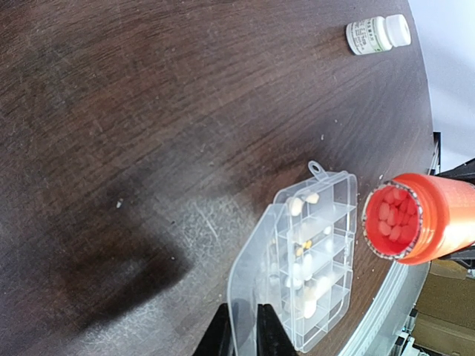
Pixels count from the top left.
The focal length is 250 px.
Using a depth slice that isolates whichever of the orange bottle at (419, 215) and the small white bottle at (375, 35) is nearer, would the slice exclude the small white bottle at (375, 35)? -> yes
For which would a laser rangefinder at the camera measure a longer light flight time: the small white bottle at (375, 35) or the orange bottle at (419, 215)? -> the small white bottle
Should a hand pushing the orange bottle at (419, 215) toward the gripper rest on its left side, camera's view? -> no
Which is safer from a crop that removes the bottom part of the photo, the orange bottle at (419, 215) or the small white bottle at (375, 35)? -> the small white bottle
